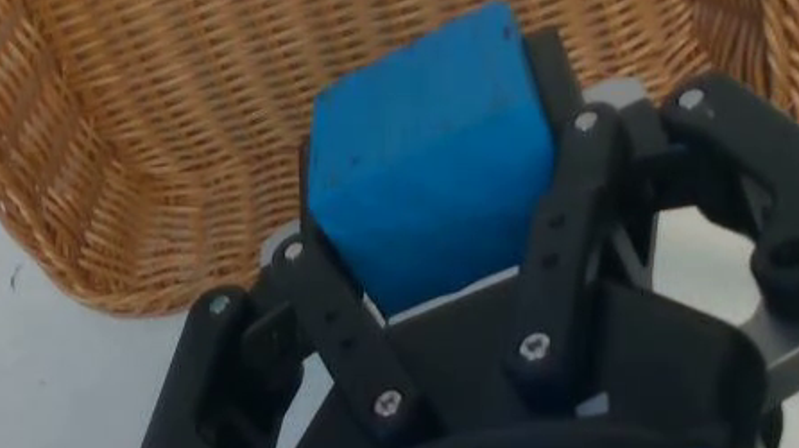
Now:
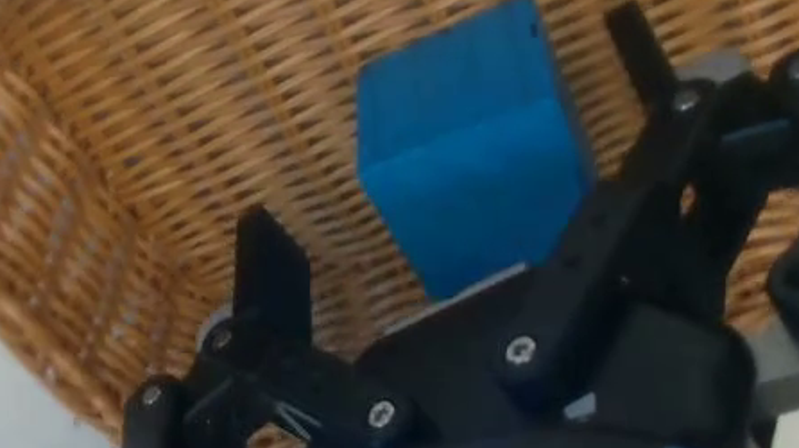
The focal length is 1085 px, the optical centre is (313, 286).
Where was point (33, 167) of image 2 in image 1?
[8, 48]
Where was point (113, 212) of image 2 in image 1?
[64, 94]
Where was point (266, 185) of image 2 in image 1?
[182, 86]
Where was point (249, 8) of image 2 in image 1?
out of view
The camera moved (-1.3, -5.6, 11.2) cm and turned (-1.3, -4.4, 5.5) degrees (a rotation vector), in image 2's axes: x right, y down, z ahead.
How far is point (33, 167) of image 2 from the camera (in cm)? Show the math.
Same point in image 1: (8, 48)
Lens distortion: small
Corrected for the turn = (8, 48) rotated by (1.3, 4.4, -5.5) degrees = (73, 53)
Shift in y = 53 − 167 = -114 px
Pixels from centre = 53 − 286 = -233 px
Depth = (focal length × move down − pixels from centre × move ahead) / shift = (1085 × (-5.6) − (-233) × 11.2) / (-114) = (-6076 − (-2609.6)) / (-114) = -3466.4 / (-114) = 30.4 cm
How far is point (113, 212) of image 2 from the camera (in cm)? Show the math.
Same point in image 1: (64, 94)
Lens distortion: small
Corrected for the turn = (64, 94) rotated by (1.3, 4.4, -5.5) degrees = (131, 92)
Shift in y = 92 − 212 = -120 px
Pixels from centre = 92 − 286 = -194 px
Depth = (focal length × move down − pixels from centre × move ahead) / shift = (1085 × (-5.6) − (-194) × 11.2) / (-120) = (-6076 − (-2172.8)) / (-120) = -3903.2 / (-120) = 32.5 cm
